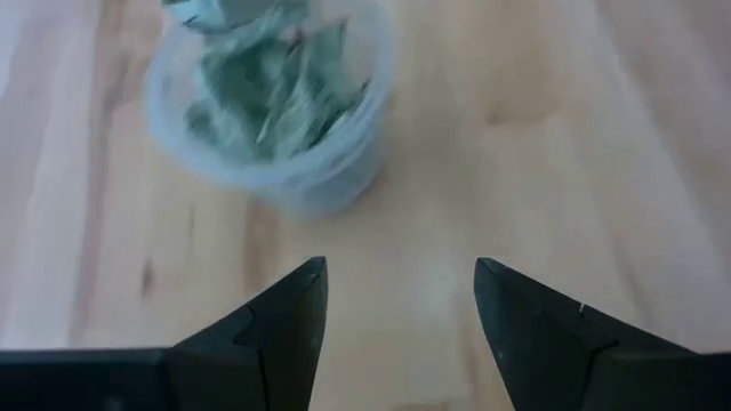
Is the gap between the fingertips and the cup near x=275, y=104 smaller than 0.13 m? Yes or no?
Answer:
yes
